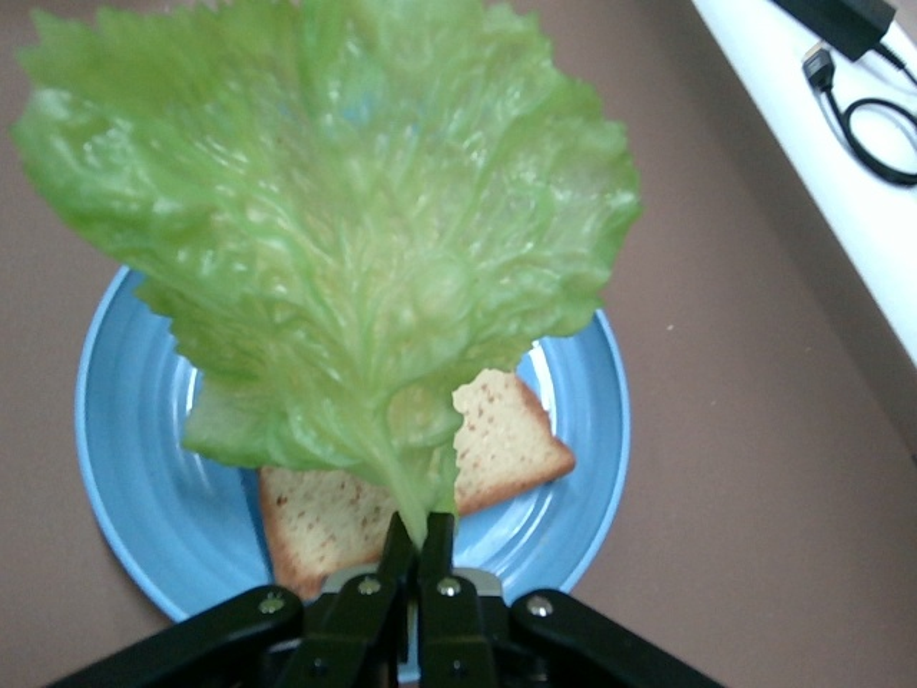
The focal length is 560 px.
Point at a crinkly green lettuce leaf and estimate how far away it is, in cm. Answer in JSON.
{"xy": [331, 244], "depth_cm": 12.4}
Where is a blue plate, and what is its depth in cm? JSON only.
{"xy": [129, 473], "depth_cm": 17.7}
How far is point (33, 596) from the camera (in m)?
0.173
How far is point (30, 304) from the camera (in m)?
0.204
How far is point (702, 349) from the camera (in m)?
0.292
